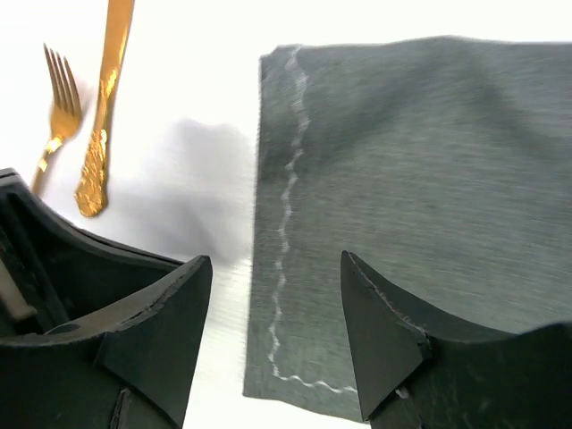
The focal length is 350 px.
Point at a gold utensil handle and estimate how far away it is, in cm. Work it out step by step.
Location: (90, 196)
Opposite edges: (91, 135), (91, 216)
Size in pixels = 216 - 135 = 81 px
Physical size ~ 6.2 cm
Depth = focal length * physical size / size in pixels = 350 * 6.2 / 81 = 26.8 cm
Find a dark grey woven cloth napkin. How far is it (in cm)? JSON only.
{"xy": [417, 155], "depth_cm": 21.3}
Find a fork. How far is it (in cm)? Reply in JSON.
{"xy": [66, 115], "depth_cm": 26.4}
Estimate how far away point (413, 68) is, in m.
0.20
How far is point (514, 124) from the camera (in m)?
0.20
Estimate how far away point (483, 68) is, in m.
0.19
